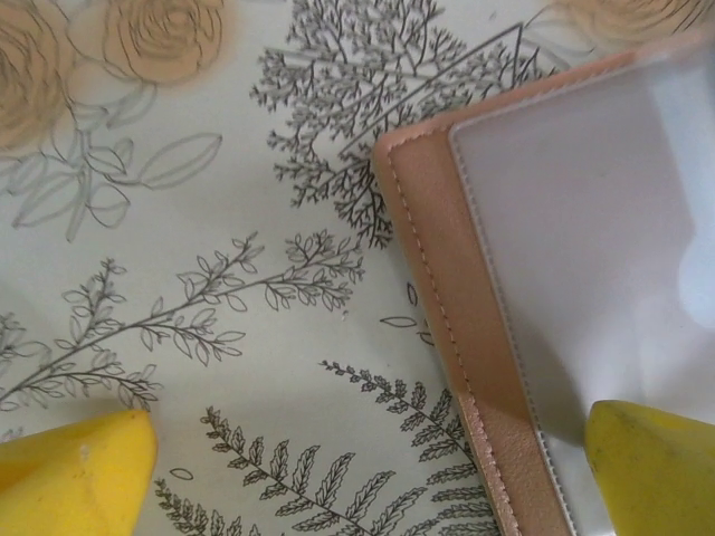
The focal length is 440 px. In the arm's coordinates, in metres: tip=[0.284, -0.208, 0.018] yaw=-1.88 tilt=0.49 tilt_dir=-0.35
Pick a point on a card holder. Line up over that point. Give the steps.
Card holder: at (552, 203)
Going straight down, the gripper lands at: (369, 422)
Error right in the image: about 0.041 m
Error up in the image: about 0.048 m
Image right, in the arm's axes = (cos(yaw), sin(yaw)) = (cos(-1.88), sin(-1.88)) = (-0.304, -0.953)
Image up, in the arm's axes = (-sin(yaw), cos(yaw)) = (0.953, -0.304)
Move = error right * image right + error up * image up = 0.041 * (-0.304, -0.953) + 0.048 * (0.953, -0.304) = (0.033, -0.054) m
Goal = tip + move = (0.284, -0.208) + (0.033, -0.054) = (0.317, -0.262) m
Distance to move = sqrt(0.033^2 + (-0.054)^2) = 0.063 m
Lined up to begin with (within 0.02 m)? 0.063 >= 0.02, so no
